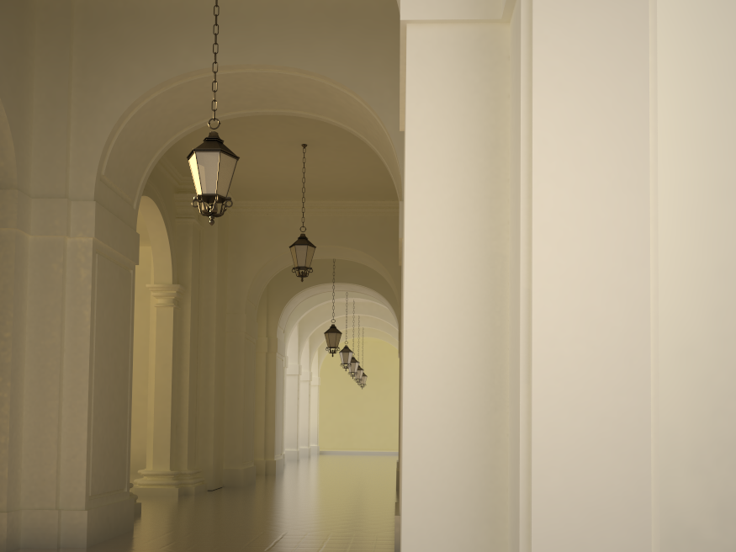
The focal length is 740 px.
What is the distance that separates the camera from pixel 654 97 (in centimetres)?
370

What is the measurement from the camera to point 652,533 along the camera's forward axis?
129 inches

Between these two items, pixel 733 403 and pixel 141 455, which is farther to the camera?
pixel 141 455

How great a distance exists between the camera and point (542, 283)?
11.5 ft

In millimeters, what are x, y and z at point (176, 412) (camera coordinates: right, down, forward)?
(-3973, 2810, 15012)

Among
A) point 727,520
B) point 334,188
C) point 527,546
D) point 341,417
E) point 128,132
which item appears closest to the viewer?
point 527,546

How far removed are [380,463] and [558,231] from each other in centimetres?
2596

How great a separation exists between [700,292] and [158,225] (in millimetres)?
11571

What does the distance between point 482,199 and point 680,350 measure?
2189mm

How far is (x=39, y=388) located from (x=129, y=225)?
261 cm

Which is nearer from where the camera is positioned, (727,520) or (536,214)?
(536,214)

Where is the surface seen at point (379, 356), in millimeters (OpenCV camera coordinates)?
(695, 4745, 43486)

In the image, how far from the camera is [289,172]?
15.6 m

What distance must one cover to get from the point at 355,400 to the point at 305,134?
30925mm

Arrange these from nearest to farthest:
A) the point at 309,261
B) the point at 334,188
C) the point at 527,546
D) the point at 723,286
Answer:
the point at 527,546
the point at 723,286
the point at 309,261
the point at 334,188

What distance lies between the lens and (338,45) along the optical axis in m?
9.12

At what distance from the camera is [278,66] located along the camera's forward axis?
9.14m

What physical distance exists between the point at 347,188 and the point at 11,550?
34.8 feet

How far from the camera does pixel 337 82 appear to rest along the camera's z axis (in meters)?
9.04

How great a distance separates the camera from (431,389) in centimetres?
382

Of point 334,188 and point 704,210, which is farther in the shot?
point 334,188

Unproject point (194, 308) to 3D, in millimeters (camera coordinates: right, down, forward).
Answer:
(-3680, 695, 15749)

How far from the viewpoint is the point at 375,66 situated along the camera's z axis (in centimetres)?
905
